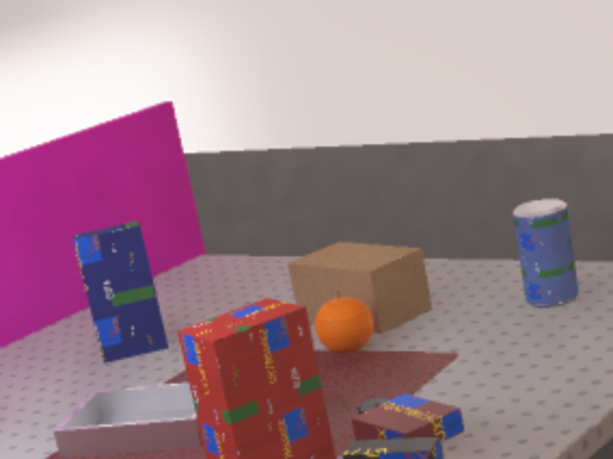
[INFO] camera range to the tray located at x=130, y=410 (m): 1.67
[INFO] the spot at pixel x=18, y=203 depth estimate (m): 2.09
[INFO] measured distance the spot at pixel x=331, y=388 to the tray located at x=130, y=410 (m): 0.24
[INFO] closest between the box located at x=409, y=421 and the can located at x=547, y=253: box
